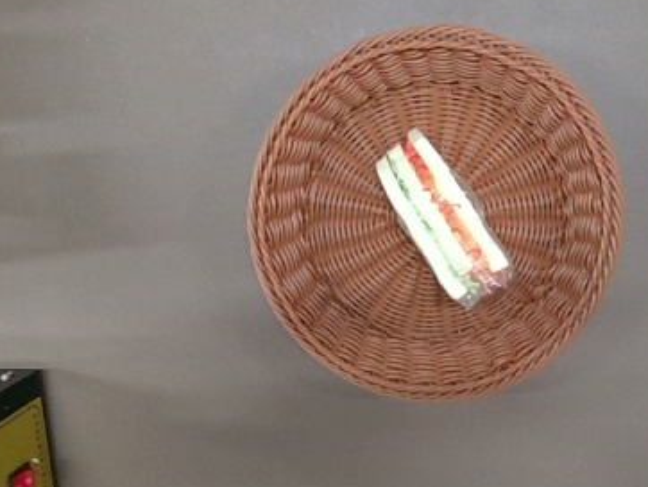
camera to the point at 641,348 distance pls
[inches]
Approximately 23.0 in.
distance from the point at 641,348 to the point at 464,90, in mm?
Around 272 mm.
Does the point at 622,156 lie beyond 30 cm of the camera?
yep
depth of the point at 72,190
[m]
About 0.635 m.
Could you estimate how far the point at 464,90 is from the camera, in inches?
About 22.3 in.
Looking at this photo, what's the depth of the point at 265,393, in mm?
Roughly 635 mm from the viewpoint.
